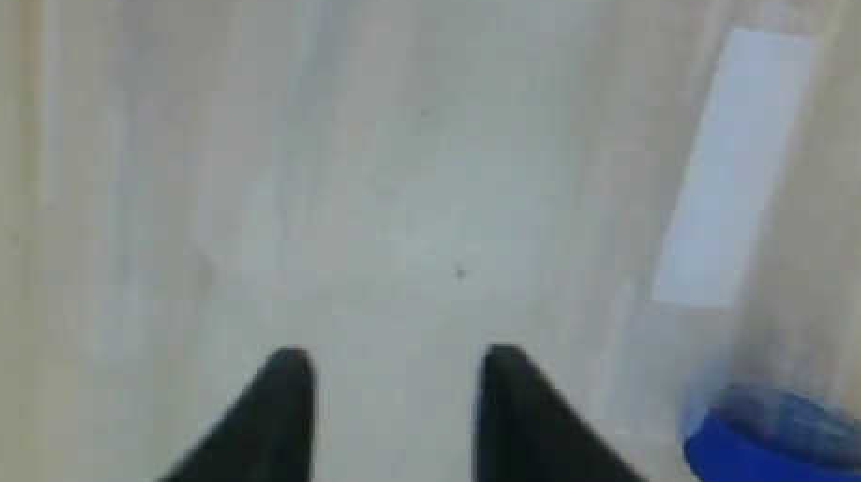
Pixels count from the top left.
Input: Someone sees this photo reflected in a mirror. Which half, right or left, should they look at to find the orange-capped tube?
Output: left
Input: Rotating the picture 90 degrees counterclockwise, which would sit farther right, the orange-capped tube or the blue cap at (792, 468)?
Output: the blue cap
Input: If the orange-capped tube were pushed to the right in the image, would it end up nearer the photo's centre?
Output: no
